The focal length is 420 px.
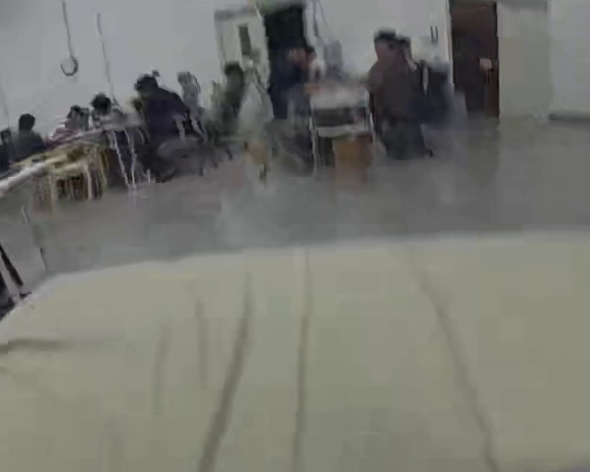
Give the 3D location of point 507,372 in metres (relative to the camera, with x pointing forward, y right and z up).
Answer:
(0.471, 0.276, -0.169)

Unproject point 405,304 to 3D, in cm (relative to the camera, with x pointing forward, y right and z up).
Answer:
(65.4, 17.9, -10.9)

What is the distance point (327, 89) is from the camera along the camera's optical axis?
3.051 m

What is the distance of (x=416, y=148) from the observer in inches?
150.50

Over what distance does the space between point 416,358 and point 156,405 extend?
368 mm

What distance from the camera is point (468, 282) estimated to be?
685 millimetres

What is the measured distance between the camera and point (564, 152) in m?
3.402

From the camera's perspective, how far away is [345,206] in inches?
103.79

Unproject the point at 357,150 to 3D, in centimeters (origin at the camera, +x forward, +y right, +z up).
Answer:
(365.5, 53.9, 77.0)

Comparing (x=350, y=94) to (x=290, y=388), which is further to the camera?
(x=350, y=94)

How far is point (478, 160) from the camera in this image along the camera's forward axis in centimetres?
330.8

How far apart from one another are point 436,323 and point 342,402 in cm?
20.7

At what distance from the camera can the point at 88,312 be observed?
0.815 metres

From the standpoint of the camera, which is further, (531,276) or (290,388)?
(531,276)

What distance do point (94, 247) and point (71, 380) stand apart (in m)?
2.488

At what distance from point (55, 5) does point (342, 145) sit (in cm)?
595.5

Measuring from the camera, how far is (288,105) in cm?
347.7

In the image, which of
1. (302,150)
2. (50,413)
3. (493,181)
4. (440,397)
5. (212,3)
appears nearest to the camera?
(440,397)

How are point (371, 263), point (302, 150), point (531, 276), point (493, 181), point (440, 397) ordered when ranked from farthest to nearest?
point (302, 150) → point (493, 181) → point (371, 263) → point (531, 276) → point (440, 397)

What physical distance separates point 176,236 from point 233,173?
1343 mm

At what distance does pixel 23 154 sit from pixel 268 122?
2964mm

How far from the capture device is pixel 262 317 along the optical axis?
0.684m

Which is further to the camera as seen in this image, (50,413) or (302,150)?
(302,150)
